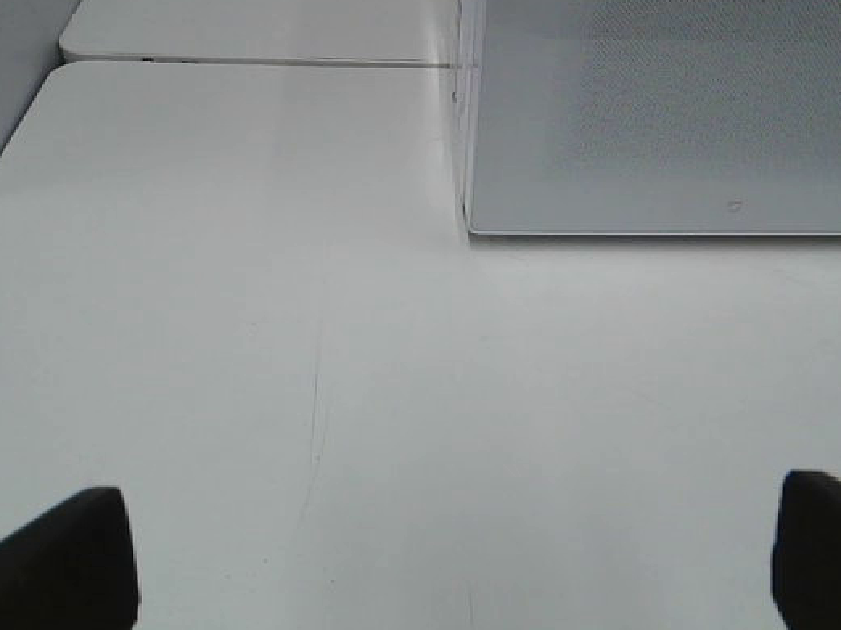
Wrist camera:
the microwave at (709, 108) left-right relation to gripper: right
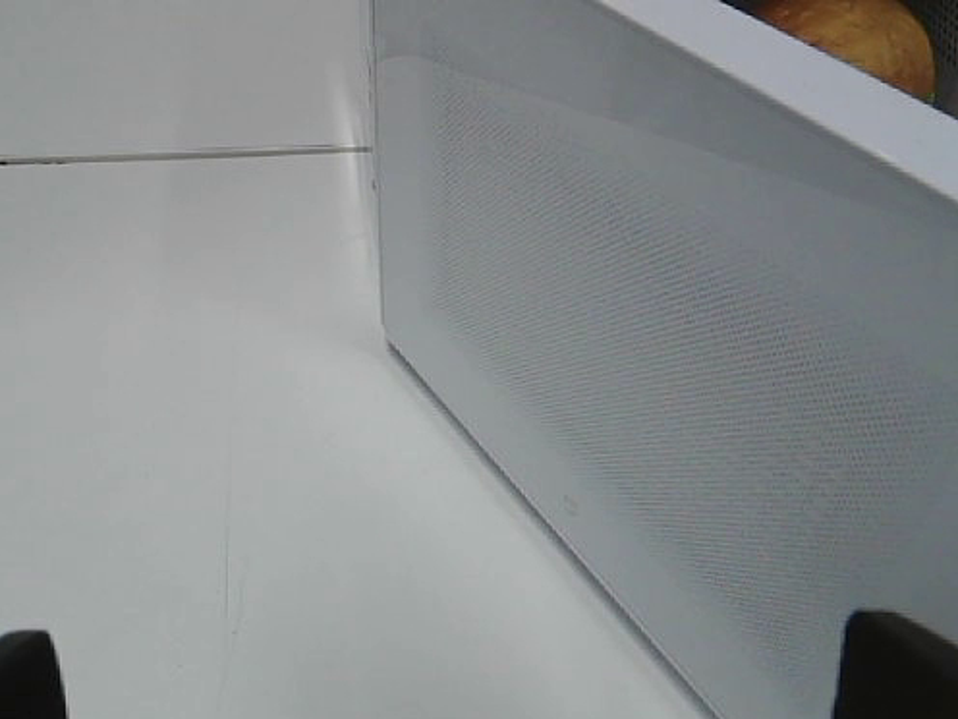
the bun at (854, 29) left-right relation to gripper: right
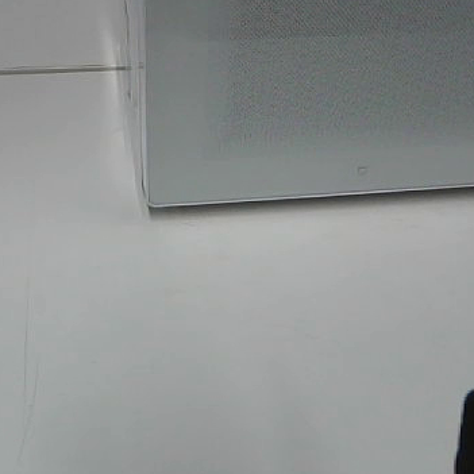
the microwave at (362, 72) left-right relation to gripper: right
